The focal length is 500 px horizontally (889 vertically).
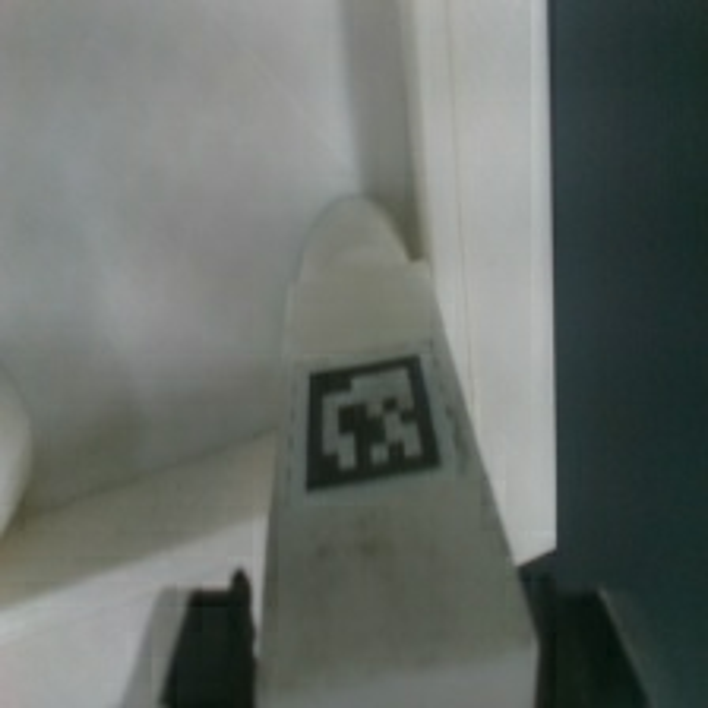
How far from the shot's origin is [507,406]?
0.416ft

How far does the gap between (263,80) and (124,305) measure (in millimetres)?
54

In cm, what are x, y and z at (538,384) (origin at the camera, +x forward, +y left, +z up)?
(12.6, -4.5, -0.5)

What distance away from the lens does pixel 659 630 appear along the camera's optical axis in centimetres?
18.5

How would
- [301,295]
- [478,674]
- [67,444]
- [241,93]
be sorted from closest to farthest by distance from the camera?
[478,674]
[301,295]
[241,93]
[67,444]

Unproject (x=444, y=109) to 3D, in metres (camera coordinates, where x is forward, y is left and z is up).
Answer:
(0.108, -0.018, 0.029)

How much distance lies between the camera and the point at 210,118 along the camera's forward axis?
0.13 metres

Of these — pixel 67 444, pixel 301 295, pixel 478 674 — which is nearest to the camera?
pixel 478 674

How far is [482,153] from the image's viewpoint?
0.364 ft

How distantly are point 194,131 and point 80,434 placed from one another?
64 millimetres

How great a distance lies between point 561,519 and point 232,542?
0.359ft

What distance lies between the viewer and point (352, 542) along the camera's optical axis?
66mm

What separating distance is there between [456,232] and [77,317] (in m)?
0.11

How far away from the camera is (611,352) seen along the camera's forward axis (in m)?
0.16

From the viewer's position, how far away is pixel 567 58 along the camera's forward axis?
5.31 inches

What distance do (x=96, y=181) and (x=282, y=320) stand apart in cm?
5.3

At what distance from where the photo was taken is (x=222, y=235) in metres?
0.14

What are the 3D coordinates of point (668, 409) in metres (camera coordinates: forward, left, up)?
(0.163, -0.100, -0.011)

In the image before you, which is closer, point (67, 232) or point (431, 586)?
point (431, 586)

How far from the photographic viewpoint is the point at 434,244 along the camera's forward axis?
116mm

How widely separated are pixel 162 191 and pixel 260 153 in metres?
0.03

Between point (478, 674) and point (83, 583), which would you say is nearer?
point (478, 674)
